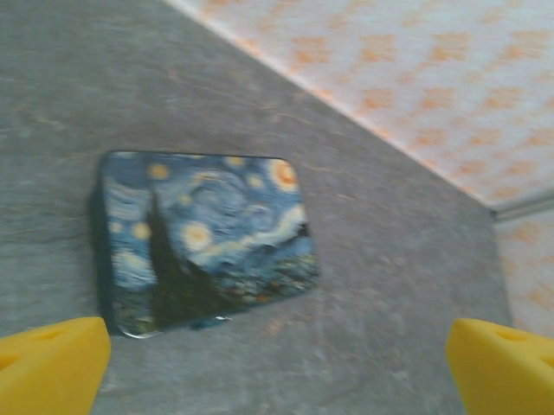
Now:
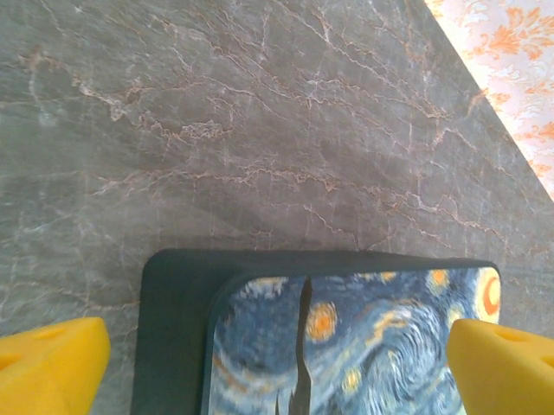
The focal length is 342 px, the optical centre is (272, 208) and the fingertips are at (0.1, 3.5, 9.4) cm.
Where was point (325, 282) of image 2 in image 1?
[156, 155]
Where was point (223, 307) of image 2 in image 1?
[105, 160]
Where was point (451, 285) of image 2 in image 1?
[247, 165]
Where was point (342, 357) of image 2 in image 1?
[175, 188]
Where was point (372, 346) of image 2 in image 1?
[195, 186]
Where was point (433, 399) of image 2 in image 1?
[249, 219]
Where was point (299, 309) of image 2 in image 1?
[145, 165]
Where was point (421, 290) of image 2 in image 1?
[222, 165]
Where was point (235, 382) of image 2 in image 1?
[116, 188]
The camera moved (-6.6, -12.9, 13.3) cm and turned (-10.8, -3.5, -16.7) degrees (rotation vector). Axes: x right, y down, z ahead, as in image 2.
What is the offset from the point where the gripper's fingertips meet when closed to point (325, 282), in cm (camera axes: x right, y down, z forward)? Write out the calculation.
In image 1: (156, 155)
Lens distortion: small
Corrected for the turn = (156, 155) rotated by (10.8, 3.5, 16.7) degrees = (203, 59)
Parallax in y = 59 − 282 = -223 px
Pixels from centre = 59 − 208 = -149 px
Depth = (focal length × move down − pixels from centre × move ahead) / parallax = (342 × (-12.9) − (-149) × 13.3) / (-223) = (-4411.8 − (-1981.7)) / (-223) = -2430.1 / (-223) = 10.9 cm
Right of the camera = (x − centre x) × depth / focal length = (325 − 272) × 10.9 / 342 = 1.7 cm
Down from the camera = (y − centre y) × depth / focal length = (282 − 208) × 10.9 / 342 = 2.4 cm
Offset = (right, down, depth) − fingertips = (1.7, 2.4, 10.9) − (0.1, 3.5, 9.4) = (1.6, -1.1, 1.5) cm
Between the fingers? no
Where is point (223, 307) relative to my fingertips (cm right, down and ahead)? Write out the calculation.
In image 1: (105, 160)
Lens distortion: small
Corrected for the turn = (105, 160) rotated by (10.8, 3.5, 16.7) degrees = (152, 49)
Parallax in y = 49 − 307 = -258 px
Pixels from centre = 49 − 208 = -159 px
Depth = (focal length × move down − pixels from centre × move ahead) / parallax = (342 × (-12.9) − (-159) × 13.3) / (-258) = (-4411.8 − (-2114.7)) / (-258) = -2297.1 / (-258) = 8.9 cm
Right of the camera = (x − centre x) × depth / focal length = (223 − 272) × 8.9 / 342 = -1.3 cm
Down from the camera = (y − centre y) × depth / focal length = (307 − 208) × 8.9 / 342 = 2.6 cm
Offset = (right, down, depth) − fingertips = (-1.3, 2.6, 8.9) − (0.1, 3.5, 9.4) = (-1.4, -0.9, -0.5) cm
Between the fingers? maybe
